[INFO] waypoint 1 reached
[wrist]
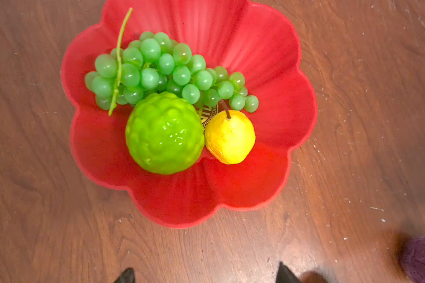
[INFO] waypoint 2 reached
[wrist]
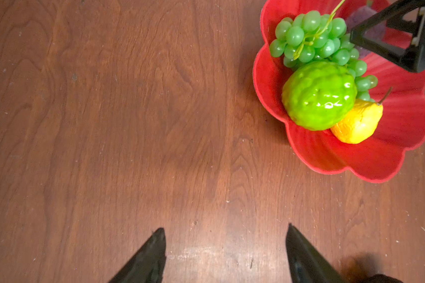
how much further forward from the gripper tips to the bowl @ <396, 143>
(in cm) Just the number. 12.6
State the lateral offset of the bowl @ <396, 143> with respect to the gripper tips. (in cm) right: 21.9
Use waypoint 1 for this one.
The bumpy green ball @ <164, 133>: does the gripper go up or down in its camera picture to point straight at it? up
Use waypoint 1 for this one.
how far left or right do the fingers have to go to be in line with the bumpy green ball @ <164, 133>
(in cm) left: 3.6
